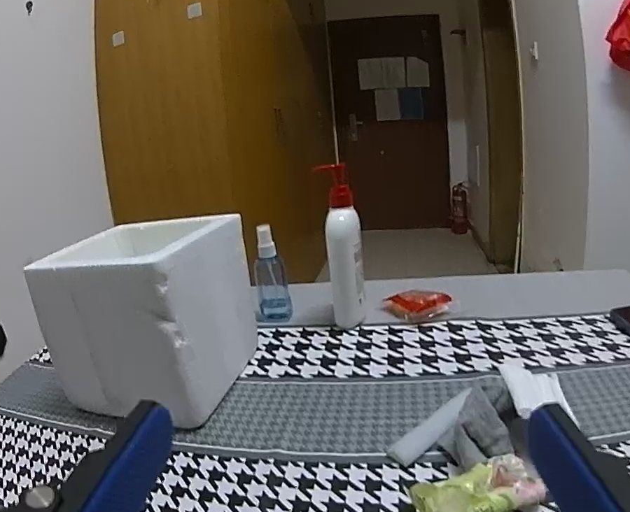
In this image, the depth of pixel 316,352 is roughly 48 cm.
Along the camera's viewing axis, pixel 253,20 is 176 cm out.
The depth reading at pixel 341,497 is 27 cm.
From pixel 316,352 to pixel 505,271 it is 260 cm.
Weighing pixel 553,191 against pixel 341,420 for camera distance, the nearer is pixel 341,420.
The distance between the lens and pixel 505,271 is 274 cm.
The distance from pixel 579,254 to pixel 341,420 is 135 cm.
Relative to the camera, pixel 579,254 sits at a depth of 133 cm.
